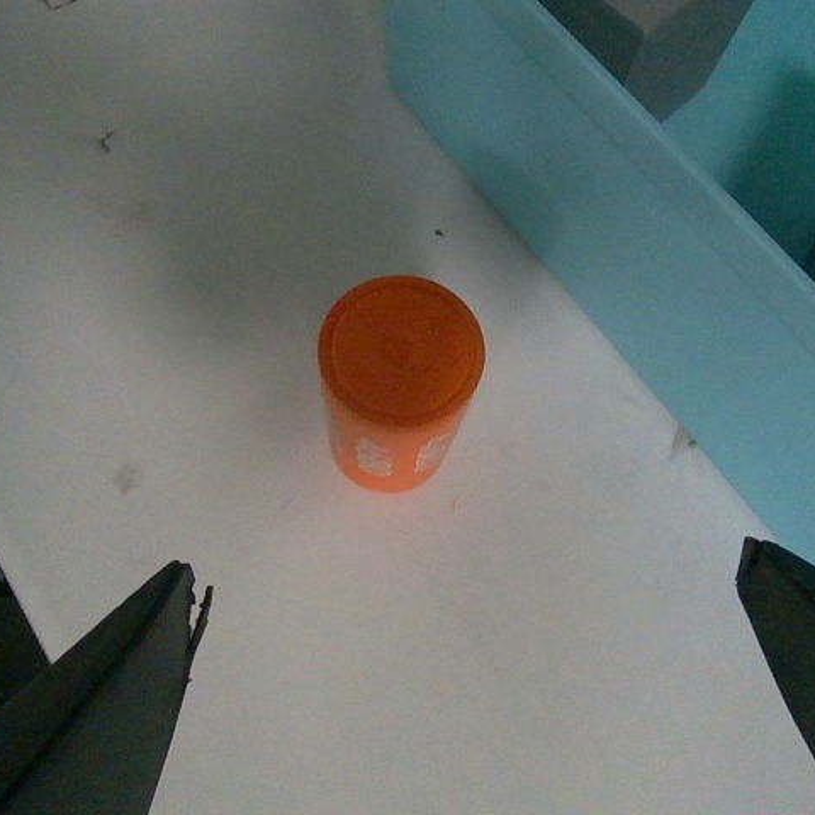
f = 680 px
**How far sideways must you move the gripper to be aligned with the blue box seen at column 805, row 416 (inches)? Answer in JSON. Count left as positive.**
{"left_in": -4.4}

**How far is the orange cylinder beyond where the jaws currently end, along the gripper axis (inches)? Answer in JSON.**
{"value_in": 3.5}

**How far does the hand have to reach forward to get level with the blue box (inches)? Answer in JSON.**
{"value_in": 3.6}

